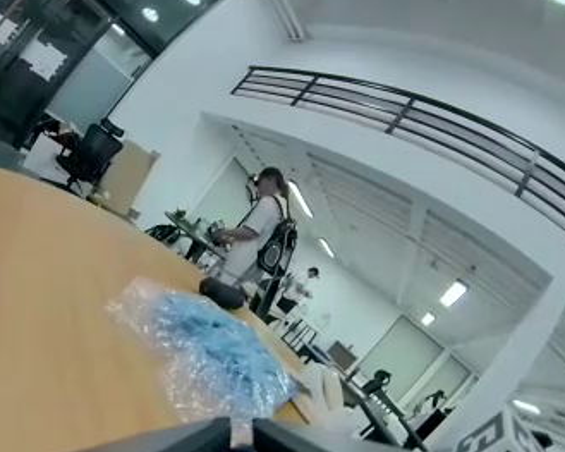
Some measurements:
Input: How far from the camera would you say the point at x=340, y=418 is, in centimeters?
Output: approx. 37.5 centimeters
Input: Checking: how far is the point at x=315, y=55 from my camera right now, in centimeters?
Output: approx. 427.7 centimeters
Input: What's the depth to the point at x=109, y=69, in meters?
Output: approx. 3.277 meters
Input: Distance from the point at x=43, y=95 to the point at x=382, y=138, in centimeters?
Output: approx. 440.1 centimeters
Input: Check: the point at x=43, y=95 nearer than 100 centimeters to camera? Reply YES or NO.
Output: NO
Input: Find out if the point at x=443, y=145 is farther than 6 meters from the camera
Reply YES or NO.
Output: NO
